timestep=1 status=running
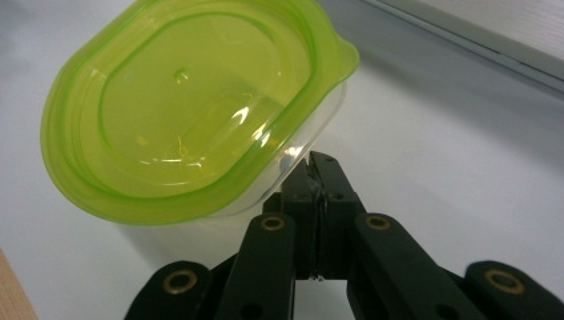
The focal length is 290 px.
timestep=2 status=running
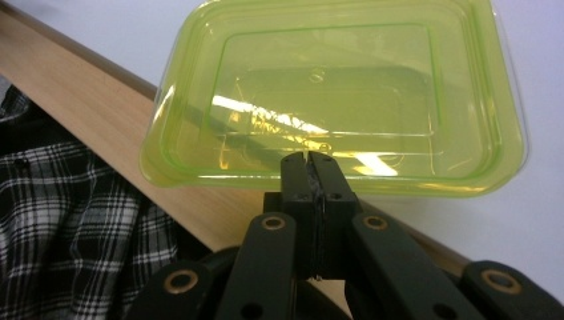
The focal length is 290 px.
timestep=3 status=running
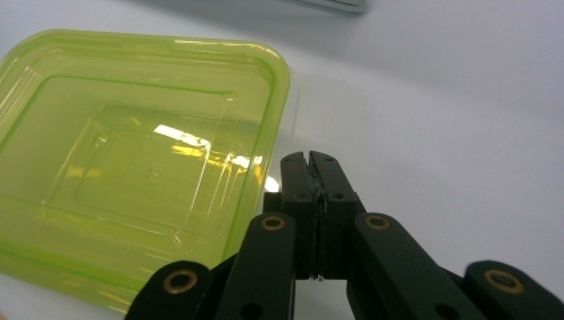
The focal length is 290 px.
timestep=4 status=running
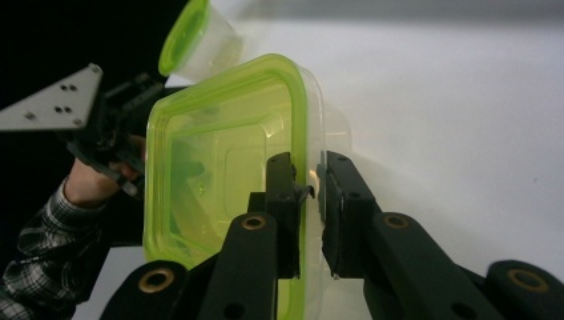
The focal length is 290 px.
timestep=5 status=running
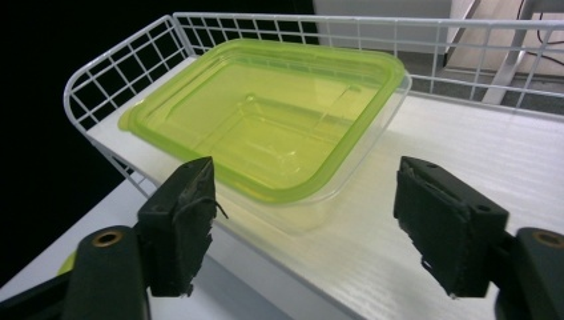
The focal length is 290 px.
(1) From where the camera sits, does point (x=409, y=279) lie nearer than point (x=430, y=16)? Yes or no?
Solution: Yes.
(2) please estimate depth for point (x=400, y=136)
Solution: ~181 millimeters.
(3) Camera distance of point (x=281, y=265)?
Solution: ~148 millimeters.
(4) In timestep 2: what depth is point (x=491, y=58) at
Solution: ~180 millimeters.
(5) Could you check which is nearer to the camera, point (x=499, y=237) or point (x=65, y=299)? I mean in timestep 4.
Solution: Point (x=499, y=237).
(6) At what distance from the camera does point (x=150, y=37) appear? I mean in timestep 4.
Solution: ~1008 millimeters.
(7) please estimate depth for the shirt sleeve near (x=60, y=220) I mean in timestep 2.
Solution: ~260 millimeters.
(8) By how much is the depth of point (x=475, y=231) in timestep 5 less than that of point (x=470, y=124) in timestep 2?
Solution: 109 millimeters.
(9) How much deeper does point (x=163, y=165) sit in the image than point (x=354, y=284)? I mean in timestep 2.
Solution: ~99 millimeters.
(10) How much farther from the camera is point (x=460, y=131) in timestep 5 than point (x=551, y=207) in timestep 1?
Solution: 48 millimeters.
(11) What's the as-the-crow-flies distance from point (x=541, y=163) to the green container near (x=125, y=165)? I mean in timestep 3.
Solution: ~223 millimeters.
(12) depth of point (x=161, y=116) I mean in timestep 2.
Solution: ~186 millimeters.
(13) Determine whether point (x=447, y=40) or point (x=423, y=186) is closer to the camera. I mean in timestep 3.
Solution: Point (x=423, y=186).
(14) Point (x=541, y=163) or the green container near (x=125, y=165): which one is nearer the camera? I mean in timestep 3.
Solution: Point (x=541, y=163).
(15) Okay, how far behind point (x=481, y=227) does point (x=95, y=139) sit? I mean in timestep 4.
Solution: ~154 millimeters.
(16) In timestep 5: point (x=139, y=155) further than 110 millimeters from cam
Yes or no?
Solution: Yes.
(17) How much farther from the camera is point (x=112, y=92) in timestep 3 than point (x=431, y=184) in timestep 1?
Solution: 63 millimeters.
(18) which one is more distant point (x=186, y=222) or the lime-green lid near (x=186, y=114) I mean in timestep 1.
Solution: The lime-green lid near (x=186, y=114).
